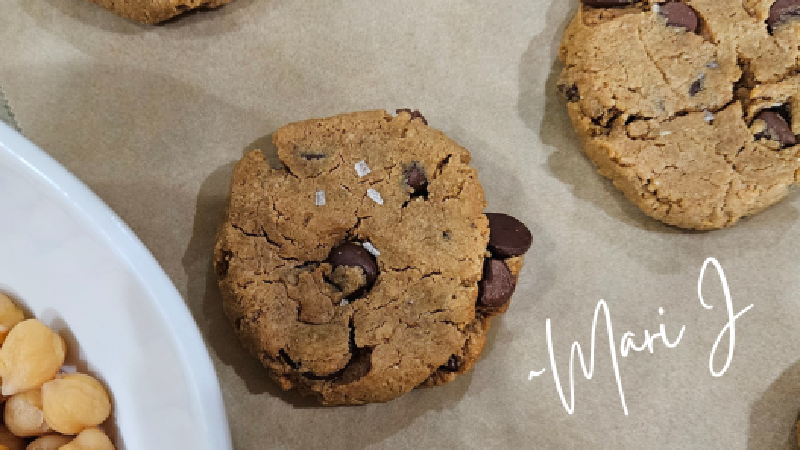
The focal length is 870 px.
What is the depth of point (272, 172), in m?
0.181
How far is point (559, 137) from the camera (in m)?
0.200
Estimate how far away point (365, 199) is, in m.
0.178
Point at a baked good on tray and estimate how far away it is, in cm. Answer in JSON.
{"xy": [363, 256], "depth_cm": 17.4}
